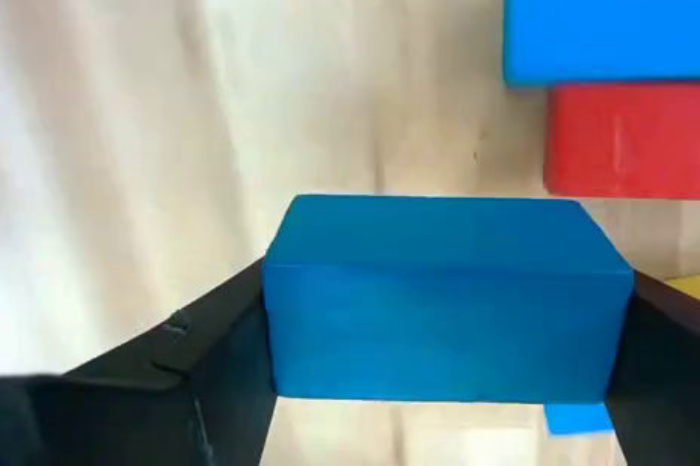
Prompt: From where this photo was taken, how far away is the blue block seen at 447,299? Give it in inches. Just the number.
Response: 3.3

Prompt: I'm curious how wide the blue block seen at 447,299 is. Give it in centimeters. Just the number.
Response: 3.9

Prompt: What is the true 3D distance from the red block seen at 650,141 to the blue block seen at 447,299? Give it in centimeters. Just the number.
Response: 8.3

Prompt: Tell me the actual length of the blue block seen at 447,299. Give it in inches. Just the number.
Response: 2.4

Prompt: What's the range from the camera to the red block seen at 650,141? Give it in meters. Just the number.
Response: 0.131

